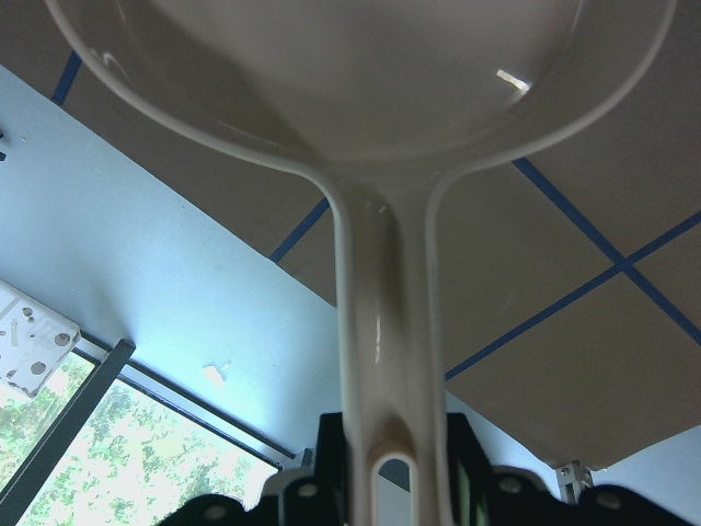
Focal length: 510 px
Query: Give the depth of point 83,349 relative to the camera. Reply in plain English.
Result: The distance between the lens and point 83,349 is 163.8 cm.
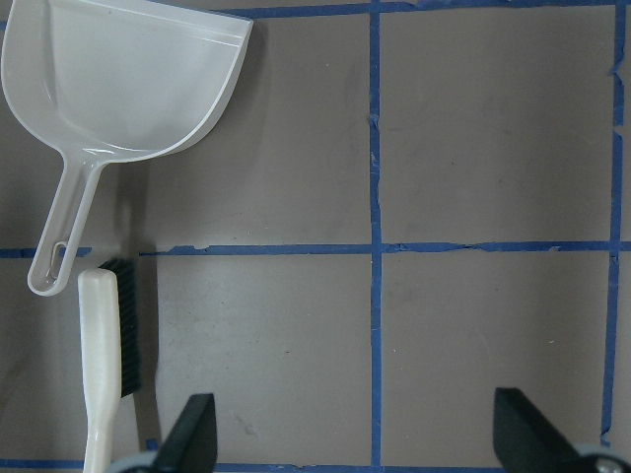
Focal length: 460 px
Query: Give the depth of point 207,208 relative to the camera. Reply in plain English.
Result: The distance between the lens and point 207,208 is 47.6 cm.
